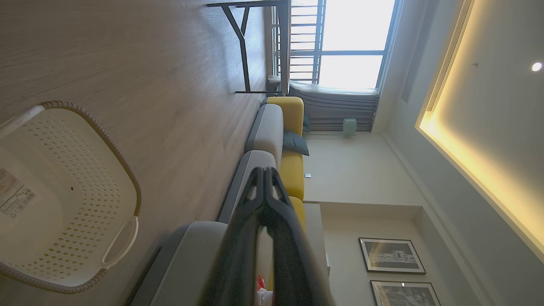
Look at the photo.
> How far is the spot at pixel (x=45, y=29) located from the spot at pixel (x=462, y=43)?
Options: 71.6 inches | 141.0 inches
141.0 inches
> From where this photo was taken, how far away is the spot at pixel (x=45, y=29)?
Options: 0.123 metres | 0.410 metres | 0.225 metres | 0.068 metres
0.410 metres
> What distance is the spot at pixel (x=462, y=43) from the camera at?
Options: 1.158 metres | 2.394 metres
2.394 metres
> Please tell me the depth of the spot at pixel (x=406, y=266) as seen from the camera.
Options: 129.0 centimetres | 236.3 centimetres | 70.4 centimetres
236.3 centimetres
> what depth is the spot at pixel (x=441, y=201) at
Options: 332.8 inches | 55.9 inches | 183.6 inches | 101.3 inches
101.3 inches
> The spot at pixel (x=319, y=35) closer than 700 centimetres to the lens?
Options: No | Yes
Yes
